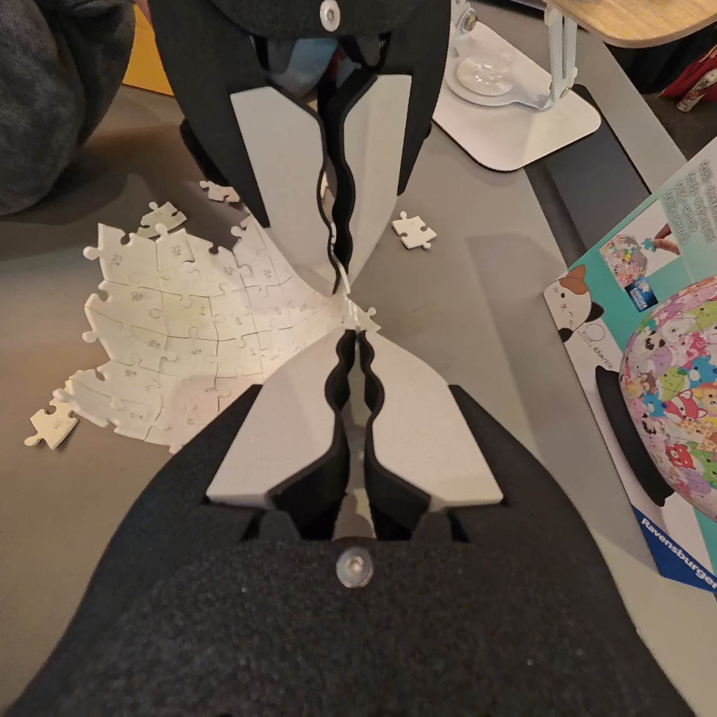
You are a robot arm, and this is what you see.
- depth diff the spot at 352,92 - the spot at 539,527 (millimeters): 44
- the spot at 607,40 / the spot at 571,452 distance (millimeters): 245
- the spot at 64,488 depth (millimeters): 167
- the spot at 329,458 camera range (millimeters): 71
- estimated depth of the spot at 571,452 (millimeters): 194
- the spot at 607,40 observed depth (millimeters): 173
